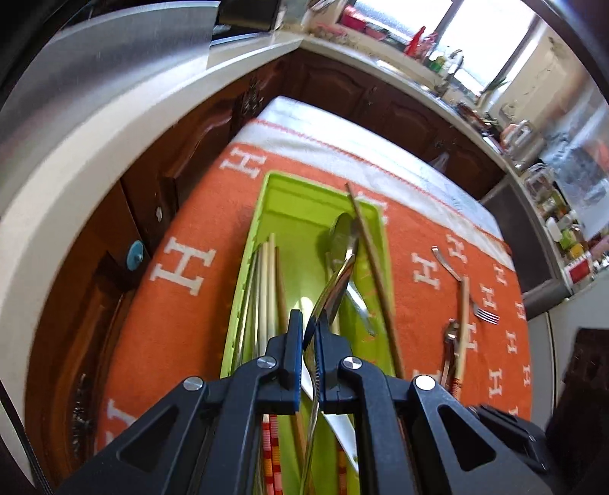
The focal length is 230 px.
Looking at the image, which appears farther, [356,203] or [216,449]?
[356,203]

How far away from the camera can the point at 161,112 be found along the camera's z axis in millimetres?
149

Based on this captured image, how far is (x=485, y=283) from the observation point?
0.323m

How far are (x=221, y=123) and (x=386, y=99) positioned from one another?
2.242 feet

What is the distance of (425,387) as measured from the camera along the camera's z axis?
0.201 ft

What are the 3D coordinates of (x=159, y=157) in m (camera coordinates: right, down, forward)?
(-0.163, -0.116, 0.212)

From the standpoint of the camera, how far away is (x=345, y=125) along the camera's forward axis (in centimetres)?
42.0

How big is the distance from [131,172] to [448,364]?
392 mm

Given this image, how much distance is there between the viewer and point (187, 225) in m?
0.197

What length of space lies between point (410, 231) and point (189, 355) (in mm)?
301

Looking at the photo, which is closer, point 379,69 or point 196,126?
point 196,126

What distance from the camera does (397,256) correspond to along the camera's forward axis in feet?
0.880

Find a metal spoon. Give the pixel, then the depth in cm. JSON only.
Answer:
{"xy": [343, 244], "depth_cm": 21.4}

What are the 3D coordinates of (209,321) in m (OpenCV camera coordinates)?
(-0.072, 0.049, 0.165)

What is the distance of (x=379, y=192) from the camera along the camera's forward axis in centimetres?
32.1

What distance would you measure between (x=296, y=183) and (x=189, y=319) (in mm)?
150

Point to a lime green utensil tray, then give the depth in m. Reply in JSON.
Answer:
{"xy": [282, 194], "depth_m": 0.219}

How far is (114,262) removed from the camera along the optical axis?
18.8 cm

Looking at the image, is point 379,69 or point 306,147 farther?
point 379,69
